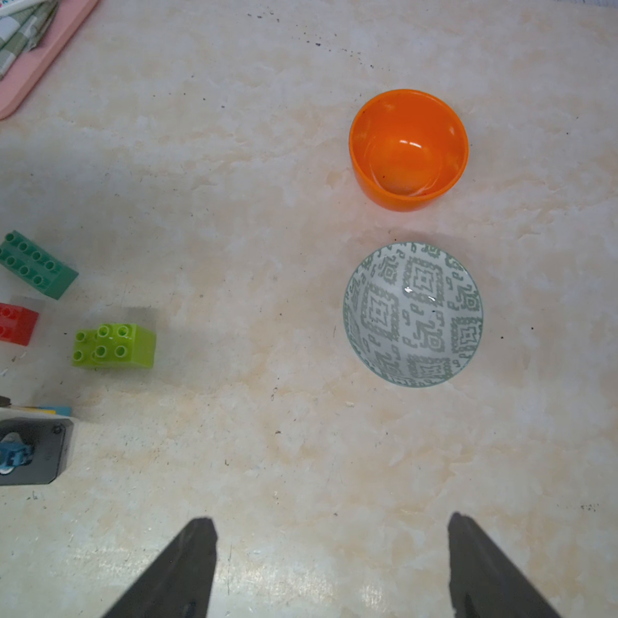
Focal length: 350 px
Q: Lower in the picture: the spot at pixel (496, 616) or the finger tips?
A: The spot at pixel (496, 616) is lower in the picture.
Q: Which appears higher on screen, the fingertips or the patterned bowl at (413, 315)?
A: In the picture, the patterned bowl at (413, 315) appears higher than the fingertips.
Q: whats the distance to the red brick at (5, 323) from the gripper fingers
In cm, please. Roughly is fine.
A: Approximately 38 centimeters.
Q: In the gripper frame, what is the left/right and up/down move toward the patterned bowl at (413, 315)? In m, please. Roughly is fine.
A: Move the gripper 0.07 meters right and 0.05 meters down.
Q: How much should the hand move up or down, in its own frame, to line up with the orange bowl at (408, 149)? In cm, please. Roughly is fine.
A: The up/down move of the end effector in its own frame that lines it up with the orange bowl at (408, 149) is 8 centimeters up.
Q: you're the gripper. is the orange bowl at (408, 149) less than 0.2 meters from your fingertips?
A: no
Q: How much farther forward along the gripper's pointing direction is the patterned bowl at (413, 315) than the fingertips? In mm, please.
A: The patterned bowl at (413, 315) is 242 millimeters ahead.
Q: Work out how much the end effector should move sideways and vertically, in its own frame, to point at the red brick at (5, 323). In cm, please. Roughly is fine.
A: To line the gripper up with the red brick at (5, 323) in its own frame, it should move 30 centimeters left and 5 centimeters down.
